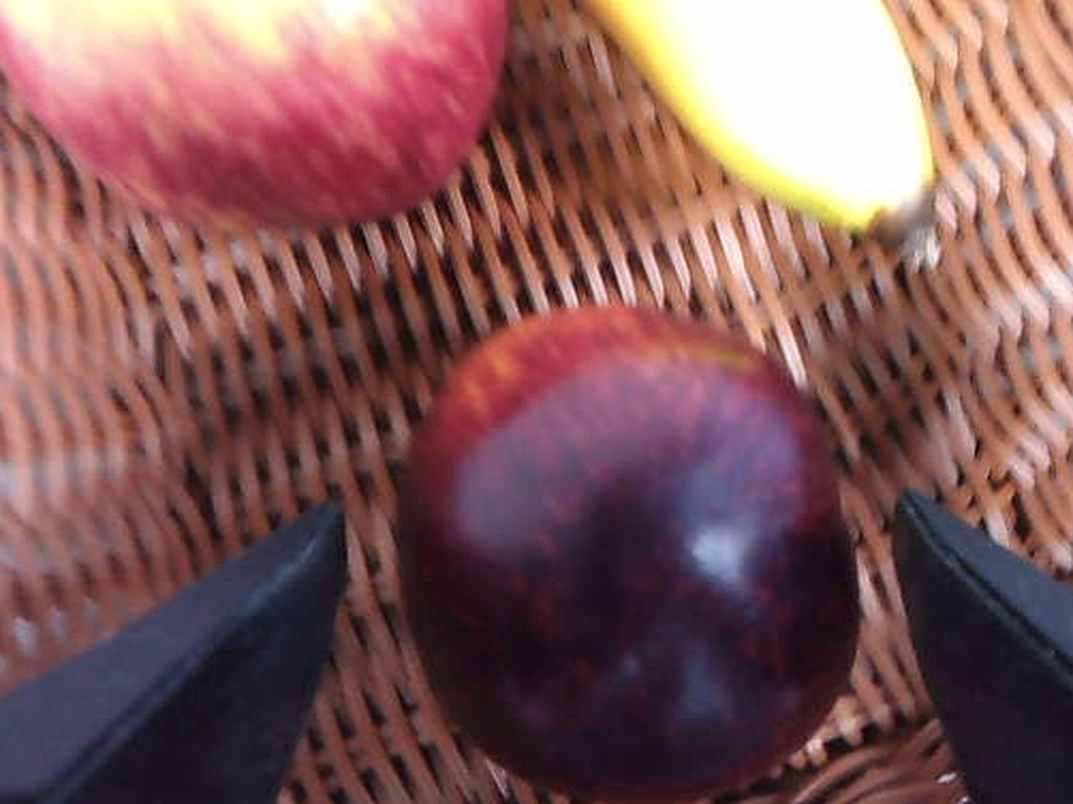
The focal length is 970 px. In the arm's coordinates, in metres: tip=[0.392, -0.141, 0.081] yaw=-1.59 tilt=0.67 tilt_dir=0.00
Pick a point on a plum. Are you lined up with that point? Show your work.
Plum: pixel (629, 550)
Going straight down, the gripper lands at: (631, 525)
Offset right in the picture ≈ 0.000 m
Offset up in the picture ≈ -0.004 m
Picture right, in the arm's axes = (cos(yaw), sin(yaw)) = (cos(-1.59), sin(-1.59)) = (-0.019, -1.000)
Picture up, in the arm's axes = (-sin(yaw), cos(yaw)) = (1.000, -0.019)
Move = offset right × picture right + offset up × picture up = 0.000 × (-0.019, -1.000) + (-0.004) × (1.000, -0.019) = (-0.004, 0.000) m
Goal = tip + move = (0.392, -0.141) + (-0.004, 0.000) = (0.388, -0.141) m
Length of the move = √((-0.004)² + 0.000²) = 0.004 m
Lined up (within 0.02 m)? 0.004 < 0.02, so yes
